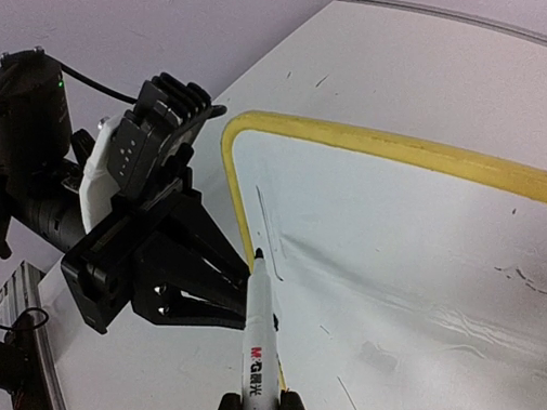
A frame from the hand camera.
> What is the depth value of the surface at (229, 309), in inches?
7.8
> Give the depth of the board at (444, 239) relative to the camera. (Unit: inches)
3.6
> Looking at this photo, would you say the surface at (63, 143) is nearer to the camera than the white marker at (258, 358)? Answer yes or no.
No
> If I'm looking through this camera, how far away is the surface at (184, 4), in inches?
19.4
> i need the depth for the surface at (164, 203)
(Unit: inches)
7.8
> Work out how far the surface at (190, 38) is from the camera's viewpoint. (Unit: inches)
20.6
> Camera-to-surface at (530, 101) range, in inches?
12.3
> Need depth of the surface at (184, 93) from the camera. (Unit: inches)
5.7
